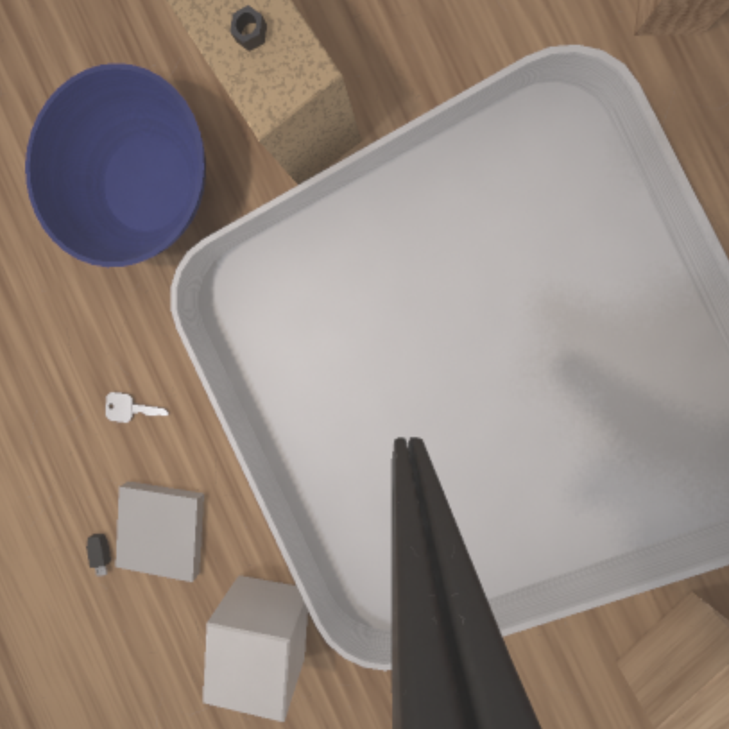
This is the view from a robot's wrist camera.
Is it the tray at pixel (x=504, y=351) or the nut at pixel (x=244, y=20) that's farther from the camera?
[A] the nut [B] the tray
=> [B]
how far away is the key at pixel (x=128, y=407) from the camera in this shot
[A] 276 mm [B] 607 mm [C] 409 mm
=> [A]
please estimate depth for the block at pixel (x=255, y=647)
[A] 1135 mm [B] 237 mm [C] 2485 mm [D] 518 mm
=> [B]
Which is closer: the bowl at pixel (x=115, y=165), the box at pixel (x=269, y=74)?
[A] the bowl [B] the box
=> [B]
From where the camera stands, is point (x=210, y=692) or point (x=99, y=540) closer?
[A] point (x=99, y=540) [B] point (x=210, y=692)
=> [B]
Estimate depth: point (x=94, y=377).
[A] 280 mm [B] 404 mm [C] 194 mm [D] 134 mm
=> [A]
